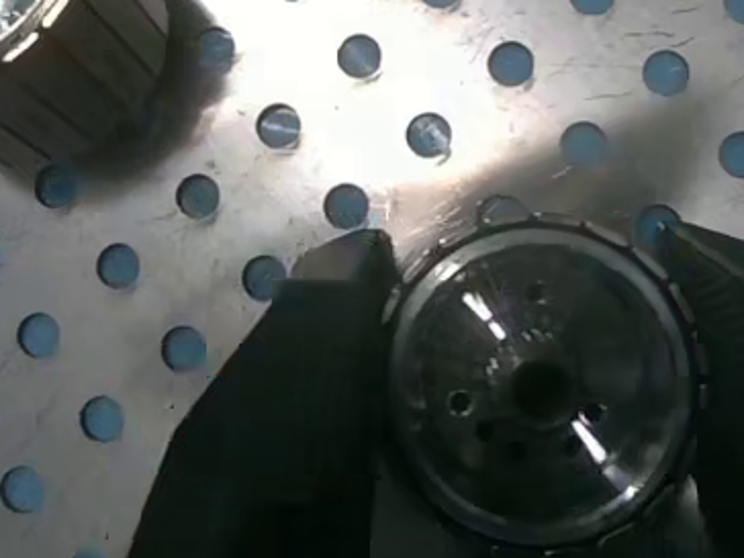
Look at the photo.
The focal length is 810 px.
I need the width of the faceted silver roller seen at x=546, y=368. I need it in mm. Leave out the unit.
36

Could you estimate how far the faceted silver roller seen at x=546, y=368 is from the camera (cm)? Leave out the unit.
8.9

